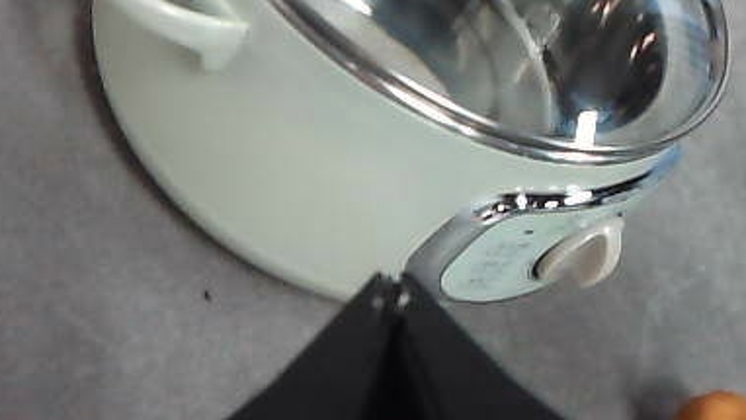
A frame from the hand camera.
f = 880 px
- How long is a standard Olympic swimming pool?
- A standard Olympic swimming pool is 50 metres long.
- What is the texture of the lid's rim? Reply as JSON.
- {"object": "lid rim", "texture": "smooth and shiny"}
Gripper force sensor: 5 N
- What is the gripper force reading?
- The gripper force reading is 5 N.
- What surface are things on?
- They are on a plain grey surface.
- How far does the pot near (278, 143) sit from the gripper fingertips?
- 0.169 m
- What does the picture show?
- A pale green electric pot with a glass lid and a control knob sits on a grey surface, with dark gripper fingers in front of it and part of a rounded orange-brown object in the corner.
